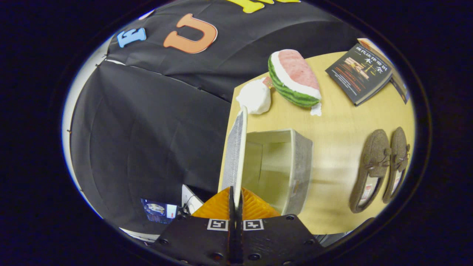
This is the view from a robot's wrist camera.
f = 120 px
So is pixel (232, 98) further from the camera than 100 centimeters, would you say?
No.
Where along the depth axis is pixel (279, 183), counting from the camera? [centimetres] Reply in plain English.
Roughly 34.4 centimeters from the viewpoint.
How far back from the lens is pixel (165, 153)? [centimetres] Reply in plain English.
81.1 centimeters, roughly.
